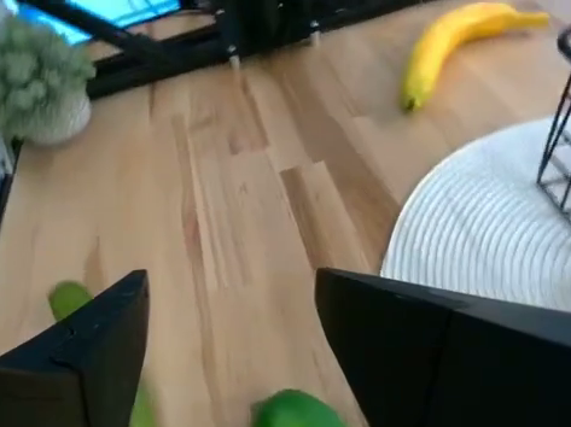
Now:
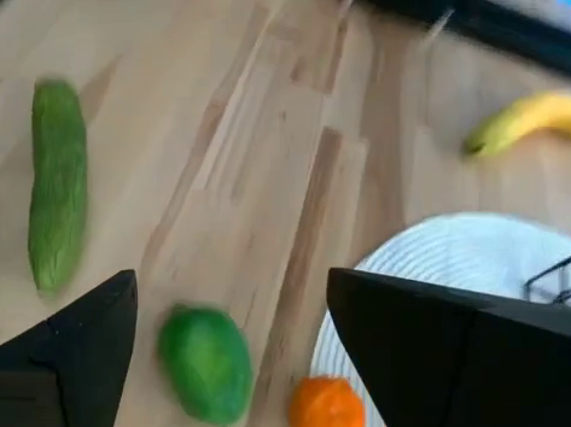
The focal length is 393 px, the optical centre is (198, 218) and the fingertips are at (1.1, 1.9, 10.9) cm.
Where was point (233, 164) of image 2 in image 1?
[229, 253]
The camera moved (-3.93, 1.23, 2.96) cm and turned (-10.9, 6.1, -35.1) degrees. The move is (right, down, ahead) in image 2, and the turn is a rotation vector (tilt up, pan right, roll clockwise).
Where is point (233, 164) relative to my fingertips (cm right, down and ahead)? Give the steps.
Match in image 1: (229, 253)
Lens distortion: small
With the camera's turn undone = (229, 253) rotated by (10.9, -6.1, 35.1) degrees = (186, 182)
Disparity in x = 186 - 233 = -47 px
Pixels from centre = 186 - 198 = -12 px
Depth = (focal length · move right - pixels from centre · move ahead) / disparity = (393 · (-3.93) - (-12) · 2.96) / (-47) = (-1544.49 - (-35.52)) / (-47) = -1508.97 / (-47) = 32.1 cm
Right of the camera = (x - centre x) · depth / focal length = (233 - 198) · 32.1 / 393 = 2.9 cm
Down from the camera = (y - centre y) · depth / focal length = (164 - 218) · 32.1 / 393 = -4.4 cm
Offset = (right, down, depth) - fingertips = (2.9, -4.4, 32.1) - (1.1, 1.9, 10.9) = (1.8, -6.3, 21.2) cm
Between the fingers? no
